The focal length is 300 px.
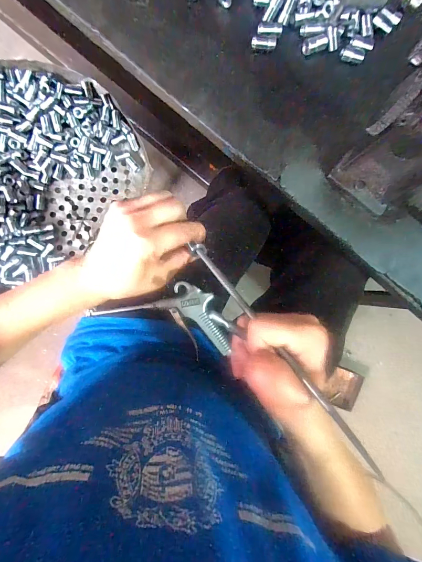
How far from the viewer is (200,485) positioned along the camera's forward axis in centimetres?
20.8

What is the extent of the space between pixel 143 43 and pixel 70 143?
9.15 inches

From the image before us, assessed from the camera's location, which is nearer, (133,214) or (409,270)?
(133,214)

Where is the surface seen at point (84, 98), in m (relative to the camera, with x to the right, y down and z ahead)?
(-0.217, -0.314, 0.511)

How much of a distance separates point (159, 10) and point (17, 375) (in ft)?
3.178

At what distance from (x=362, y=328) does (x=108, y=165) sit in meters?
0.913

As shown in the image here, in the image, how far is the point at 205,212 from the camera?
48.8 centimetres

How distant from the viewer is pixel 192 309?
1.380 feet

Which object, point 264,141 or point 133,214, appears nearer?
point 133,214

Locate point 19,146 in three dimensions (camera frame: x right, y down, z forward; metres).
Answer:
(-0.321, -0.226, 0.499)

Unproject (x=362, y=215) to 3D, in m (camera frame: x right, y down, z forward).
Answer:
(0.188, -0.082, 0.370)

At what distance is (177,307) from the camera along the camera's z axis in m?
0.422

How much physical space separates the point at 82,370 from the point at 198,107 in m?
0.376

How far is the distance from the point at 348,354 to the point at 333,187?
80.8cm

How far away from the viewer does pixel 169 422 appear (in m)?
0.268

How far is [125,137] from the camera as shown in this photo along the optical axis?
0.530 m

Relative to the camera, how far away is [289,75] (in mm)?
361

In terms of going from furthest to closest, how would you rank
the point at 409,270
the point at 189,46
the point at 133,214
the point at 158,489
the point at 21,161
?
the point at 21,161 → the point at 409,270 → the point at 189,46 → the point at 133,214 → the point at 158,489

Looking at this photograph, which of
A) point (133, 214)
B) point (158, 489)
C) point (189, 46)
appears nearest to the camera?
point (158, 489)

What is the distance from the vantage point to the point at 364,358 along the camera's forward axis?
1016 millimetres

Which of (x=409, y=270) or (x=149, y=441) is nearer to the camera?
(x=149, y=441)

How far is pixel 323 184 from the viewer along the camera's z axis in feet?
1.194

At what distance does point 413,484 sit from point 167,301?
1209mm
